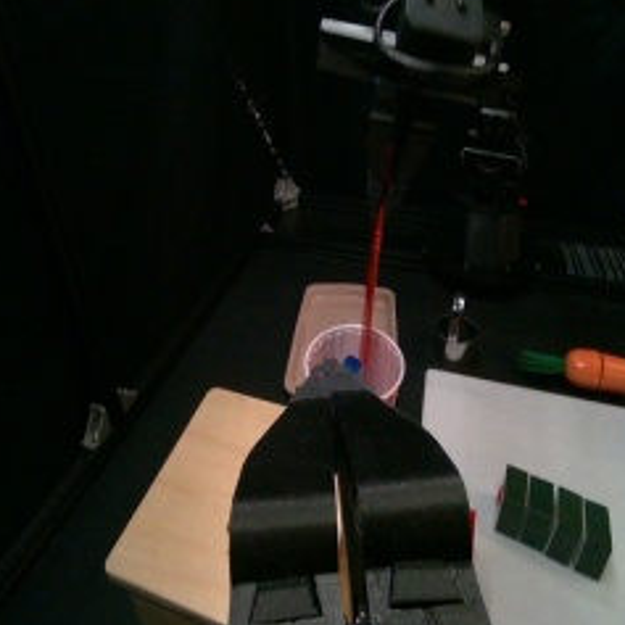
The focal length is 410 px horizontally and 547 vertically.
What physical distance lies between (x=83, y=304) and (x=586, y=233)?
3.069 feet

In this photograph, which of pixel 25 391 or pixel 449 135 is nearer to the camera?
pixel 25 391

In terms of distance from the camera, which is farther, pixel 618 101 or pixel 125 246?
pixel 618 101

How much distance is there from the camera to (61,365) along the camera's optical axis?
0.485 metres

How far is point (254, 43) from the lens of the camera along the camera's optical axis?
817 mm

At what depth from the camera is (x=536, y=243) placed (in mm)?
818

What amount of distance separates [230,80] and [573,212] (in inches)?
29.36

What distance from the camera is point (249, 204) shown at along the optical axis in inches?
33.93

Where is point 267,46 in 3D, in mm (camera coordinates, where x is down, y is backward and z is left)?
(-425, -866, 95)

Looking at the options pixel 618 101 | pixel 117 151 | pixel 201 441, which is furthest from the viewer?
pixel 618 101

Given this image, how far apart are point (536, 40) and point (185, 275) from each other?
0.748 metres

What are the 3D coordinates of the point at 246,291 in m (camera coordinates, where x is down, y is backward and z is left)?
(-0.030, -0.783, 0.126)

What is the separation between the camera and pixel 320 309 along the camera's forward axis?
0.700 metres

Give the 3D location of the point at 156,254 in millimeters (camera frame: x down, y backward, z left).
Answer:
(-66, -619, 236)

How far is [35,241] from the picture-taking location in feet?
1.450

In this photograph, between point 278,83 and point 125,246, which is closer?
point 125,246

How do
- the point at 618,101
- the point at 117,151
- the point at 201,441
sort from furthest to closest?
the point at 618,101
the point at 117,151
the point at 201,441

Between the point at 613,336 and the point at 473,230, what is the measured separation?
0.821ft

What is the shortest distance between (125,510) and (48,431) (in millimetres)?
115

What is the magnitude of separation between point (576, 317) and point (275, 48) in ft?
2.358

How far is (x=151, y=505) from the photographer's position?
33.0 centimetres

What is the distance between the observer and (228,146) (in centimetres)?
76.7

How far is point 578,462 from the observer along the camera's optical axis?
0.464m
